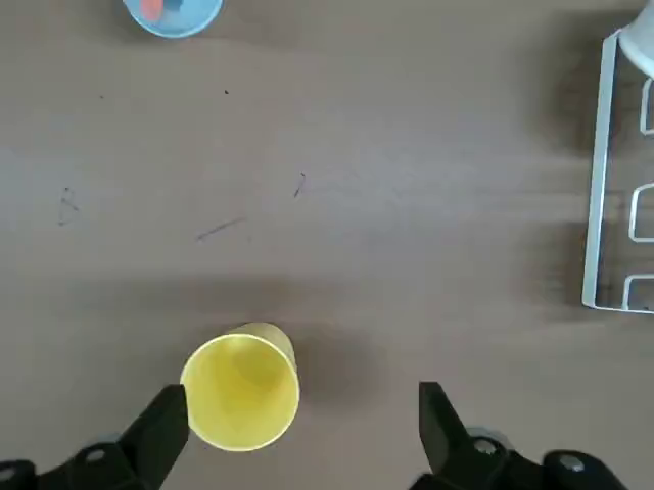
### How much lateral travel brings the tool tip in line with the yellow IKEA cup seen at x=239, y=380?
Best guess: 0.063 m left.

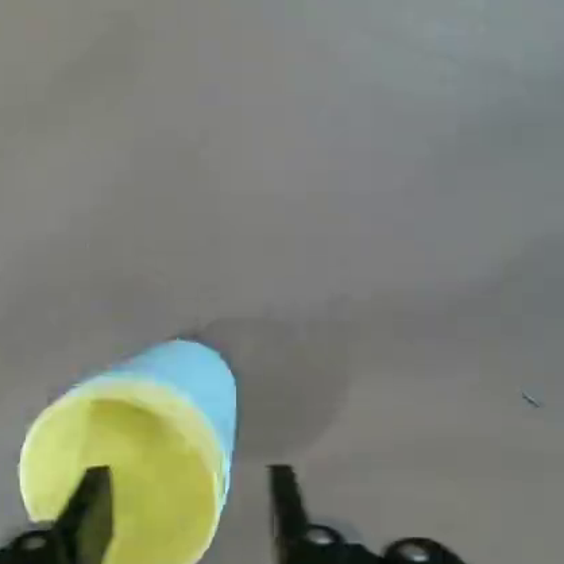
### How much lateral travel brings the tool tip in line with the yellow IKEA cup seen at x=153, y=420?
Best guess: 0.012 m left.

